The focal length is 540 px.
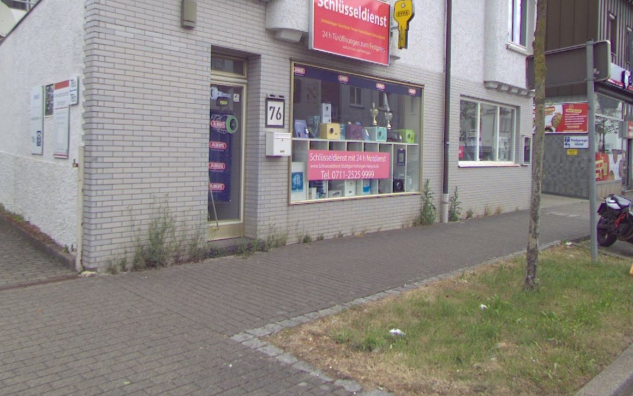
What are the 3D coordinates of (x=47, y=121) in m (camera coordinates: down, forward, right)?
(-0.95, 6.66, -3.50)

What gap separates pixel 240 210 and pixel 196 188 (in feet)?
3.82

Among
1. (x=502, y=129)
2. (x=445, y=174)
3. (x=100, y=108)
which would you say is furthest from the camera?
(x=502, y=129)

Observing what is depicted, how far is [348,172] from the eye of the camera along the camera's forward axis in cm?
909

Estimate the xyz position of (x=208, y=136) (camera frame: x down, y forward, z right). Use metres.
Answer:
(-0.74, 6.67, -1.36)

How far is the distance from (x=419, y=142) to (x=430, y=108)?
69cm

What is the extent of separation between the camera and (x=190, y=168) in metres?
6.52

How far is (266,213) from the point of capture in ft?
25.0

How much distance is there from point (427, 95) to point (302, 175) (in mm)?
3895

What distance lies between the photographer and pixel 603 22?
64.6ft

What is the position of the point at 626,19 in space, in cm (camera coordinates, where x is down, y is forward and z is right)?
(-673, 2232, 1199)

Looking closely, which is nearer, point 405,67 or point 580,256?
point 580,256

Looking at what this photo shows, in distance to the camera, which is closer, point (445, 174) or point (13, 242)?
point (13, 242)

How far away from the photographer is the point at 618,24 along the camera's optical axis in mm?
21774

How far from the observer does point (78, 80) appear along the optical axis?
568cm

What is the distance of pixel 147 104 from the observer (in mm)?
5944

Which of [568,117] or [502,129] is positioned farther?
[568,117]

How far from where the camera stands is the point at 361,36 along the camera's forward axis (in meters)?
8.57

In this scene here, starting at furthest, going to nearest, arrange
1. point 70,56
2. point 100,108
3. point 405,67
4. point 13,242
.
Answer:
point 405,67 → point 13,242 → point 70,56 → point 100,108

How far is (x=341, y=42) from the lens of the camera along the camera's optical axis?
26.8 feet

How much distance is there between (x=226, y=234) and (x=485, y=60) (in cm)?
830

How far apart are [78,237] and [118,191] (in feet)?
2.12

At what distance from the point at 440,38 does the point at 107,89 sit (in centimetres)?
768
